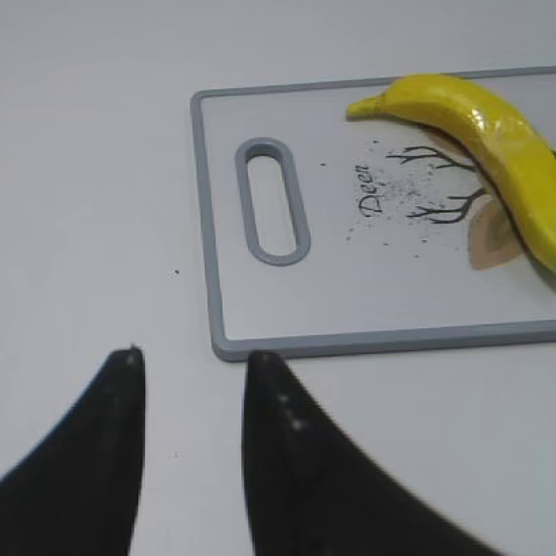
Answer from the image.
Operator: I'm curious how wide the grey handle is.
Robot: 3.9 cm
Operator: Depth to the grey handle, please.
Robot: 46.6 cm
